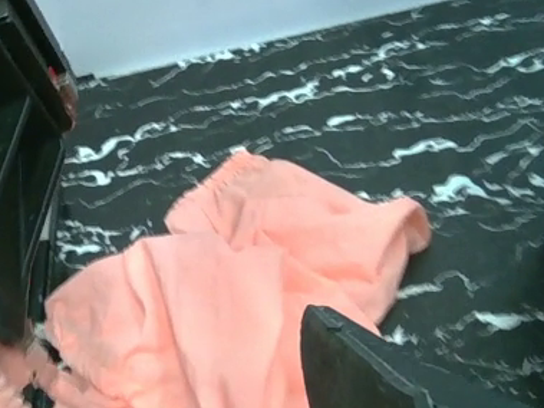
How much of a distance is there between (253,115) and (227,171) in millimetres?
87

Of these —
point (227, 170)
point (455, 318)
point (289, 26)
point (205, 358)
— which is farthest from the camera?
point (289, 26)

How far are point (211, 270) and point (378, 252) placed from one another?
13.3 centimetres

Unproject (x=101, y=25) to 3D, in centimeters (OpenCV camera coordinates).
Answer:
(-20.6, -21.6, 73.9)

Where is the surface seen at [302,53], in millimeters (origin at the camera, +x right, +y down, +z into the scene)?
(28, -160, 695)

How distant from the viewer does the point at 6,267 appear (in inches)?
6.60

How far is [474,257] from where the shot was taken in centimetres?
50.8

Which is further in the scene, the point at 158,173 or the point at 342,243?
the point at 158,173

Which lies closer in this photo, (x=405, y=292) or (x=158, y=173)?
(x=405, y=292)

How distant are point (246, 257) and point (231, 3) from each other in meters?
0.430

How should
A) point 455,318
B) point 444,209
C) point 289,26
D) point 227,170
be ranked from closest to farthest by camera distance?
1. point 455,318
2. point 444,209
3. point 227,170
4. point 289,26

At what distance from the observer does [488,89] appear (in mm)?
623

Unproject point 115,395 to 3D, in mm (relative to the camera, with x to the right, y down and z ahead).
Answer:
(-108, 132, 412)

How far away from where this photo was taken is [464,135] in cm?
58.9

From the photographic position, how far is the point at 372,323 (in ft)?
1.484

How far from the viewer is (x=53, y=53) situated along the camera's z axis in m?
0.206

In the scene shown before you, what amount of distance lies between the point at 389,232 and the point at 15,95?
0.334 meters

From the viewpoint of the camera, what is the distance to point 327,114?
0.630 m

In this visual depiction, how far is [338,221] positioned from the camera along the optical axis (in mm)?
488

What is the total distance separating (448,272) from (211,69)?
346 millimetres

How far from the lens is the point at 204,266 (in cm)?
40.7

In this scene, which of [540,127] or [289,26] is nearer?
[540,127]

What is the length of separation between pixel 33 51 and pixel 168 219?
35.8 centimetres
